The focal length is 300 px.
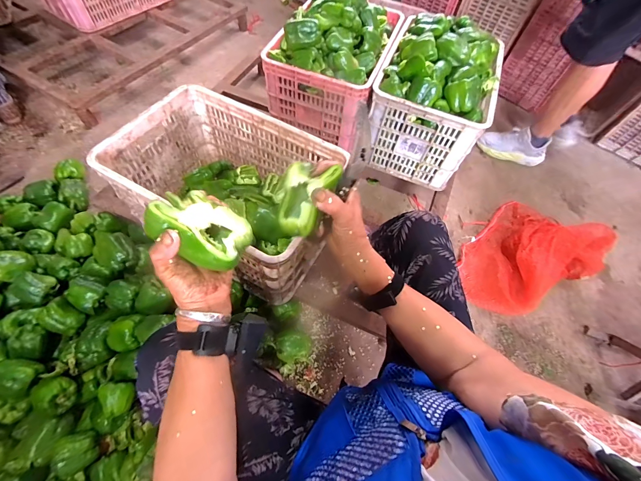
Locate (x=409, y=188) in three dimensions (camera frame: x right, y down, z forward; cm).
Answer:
(34.2, -20.0, 115.5)

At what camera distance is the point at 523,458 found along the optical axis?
22.4 cm

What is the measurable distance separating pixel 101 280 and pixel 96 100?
0.846 m

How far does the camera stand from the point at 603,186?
106.5cm

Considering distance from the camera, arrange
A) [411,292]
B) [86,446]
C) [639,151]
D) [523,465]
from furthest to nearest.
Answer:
1. [639,151]
2. [86,446]
3. [411,292]
4. [523,465]

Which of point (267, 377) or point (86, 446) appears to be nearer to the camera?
point (267, 377)

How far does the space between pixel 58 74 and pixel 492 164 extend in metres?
1.834

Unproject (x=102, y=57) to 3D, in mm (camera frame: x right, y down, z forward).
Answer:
(-1017, -855, 1399)

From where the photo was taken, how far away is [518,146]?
111.9 cm

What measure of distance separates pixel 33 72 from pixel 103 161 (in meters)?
0.969

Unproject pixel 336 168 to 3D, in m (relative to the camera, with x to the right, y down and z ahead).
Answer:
(0.020, -0.093, 0.386)

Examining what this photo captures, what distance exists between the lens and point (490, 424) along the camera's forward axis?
0.311 m

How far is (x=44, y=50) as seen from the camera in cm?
121.8

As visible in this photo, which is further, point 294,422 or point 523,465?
point 294,422

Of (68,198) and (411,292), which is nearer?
(411,292)

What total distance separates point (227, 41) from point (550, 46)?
4.692 feet

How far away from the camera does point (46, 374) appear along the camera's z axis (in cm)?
71.2

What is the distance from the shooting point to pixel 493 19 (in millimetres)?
1150

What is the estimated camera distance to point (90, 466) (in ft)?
2.200

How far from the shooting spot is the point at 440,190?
1.009 m

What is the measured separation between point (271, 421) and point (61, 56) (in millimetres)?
1692

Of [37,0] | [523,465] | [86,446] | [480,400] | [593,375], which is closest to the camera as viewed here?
[523,465]

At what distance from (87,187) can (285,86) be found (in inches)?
31.56
